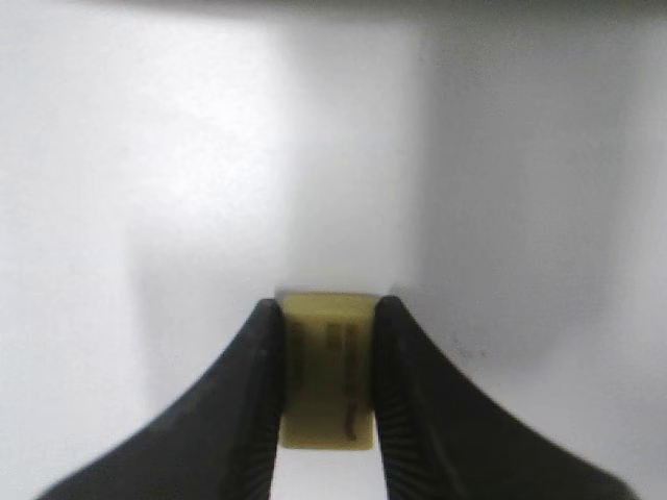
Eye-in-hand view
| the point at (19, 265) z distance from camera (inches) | 4.6 |
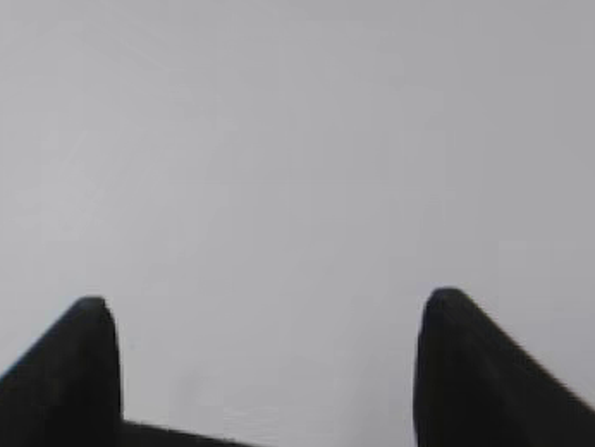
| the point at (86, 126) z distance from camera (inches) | 13.1 |
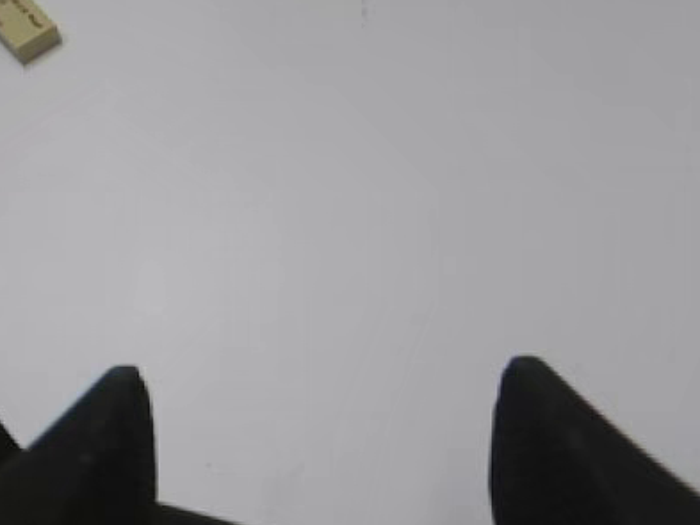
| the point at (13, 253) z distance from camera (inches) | 13.5 |
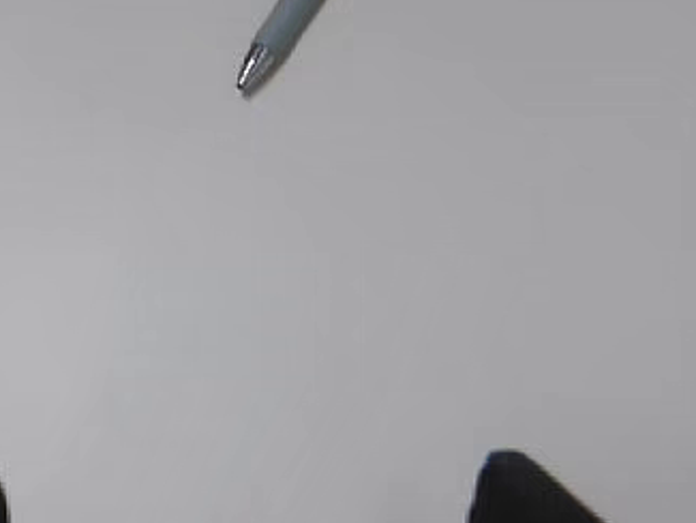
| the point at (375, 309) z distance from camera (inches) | 13.3 |
